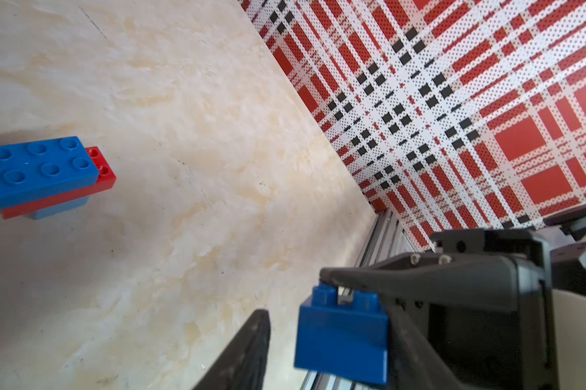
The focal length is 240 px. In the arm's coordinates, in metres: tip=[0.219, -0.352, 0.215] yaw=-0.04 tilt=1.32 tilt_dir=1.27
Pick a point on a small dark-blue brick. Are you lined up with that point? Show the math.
Small dark-blue brick: pixel (340, 338)
Going straight down, the gripper lands at: (152, 373)
Error right in the picture ~ 0.001 m
Error up in the picture ~ -0.006 m, after correcting for the viewing angle (in raw pixels, the point is above the landing spot)
Picture right, in the arm's axes = (cos(yaw), sin(yaw)) = (cos(-0.04), sin(-0.04)) = (0.999, -0.040)
Picture up, in the arm's axes = (-sin(yaw), cos(yaw)) = (0.040, 0.999)
Move = error right * picture right + error up * picture up = 0.001 * (0.999, -0.040) + (-0.006) * (0.040, 0.999) = (0.001, -0.006) m
Goal = tip + move = (0.219, -0.352) + (0.001, -0.006) = (0.220, -0.358) m
Length of the move = sqrt(0.001**2 + (-0.006)**2) = 0.006 m
Lined up (within 0.02 m)? 0.006 < 0.02, so yes
